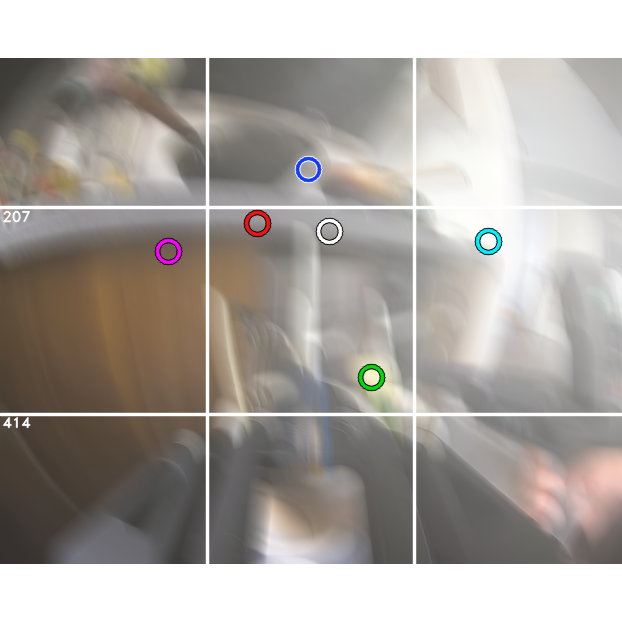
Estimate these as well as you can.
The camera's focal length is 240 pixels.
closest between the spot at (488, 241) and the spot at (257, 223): The spot at (257, 223)
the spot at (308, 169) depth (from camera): 83.6 cm
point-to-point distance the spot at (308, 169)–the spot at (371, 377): 90.8 cm
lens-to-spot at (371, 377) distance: 18.9 cm
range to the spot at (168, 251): 21.3 cm
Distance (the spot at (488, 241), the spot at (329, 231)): 95.9 cm
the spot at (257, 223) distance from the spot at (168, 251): 10.0 cm
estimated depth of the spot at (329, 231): 28.8 cm
